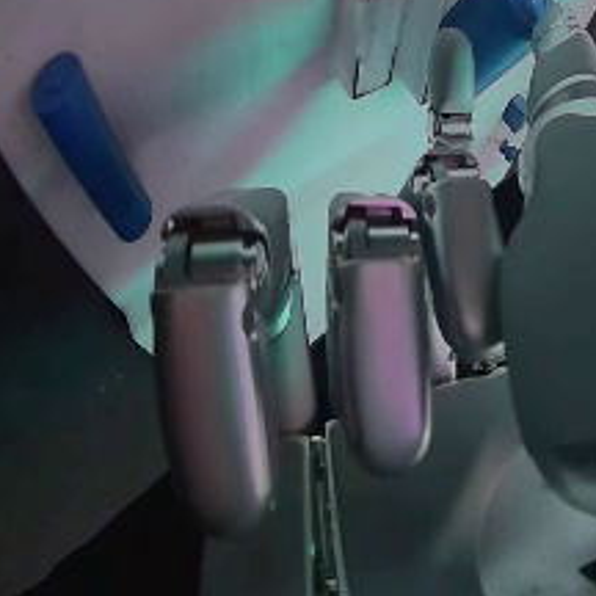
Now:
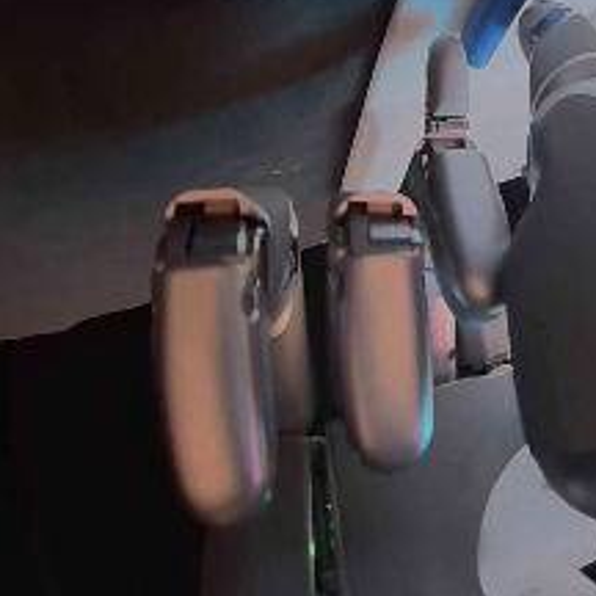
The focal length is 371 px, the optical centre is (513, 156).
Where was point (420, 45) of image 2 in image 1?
[102, 227]
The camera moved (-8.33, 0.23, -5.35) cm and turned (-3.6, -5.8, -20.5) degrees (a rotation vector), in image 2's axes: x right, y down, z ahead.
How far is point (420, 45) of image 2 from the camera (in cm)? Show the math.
Same point in image 1: (102, 227)
Lens distortion: too large to triangulate
Estimated depth ≈ 13.9 cm
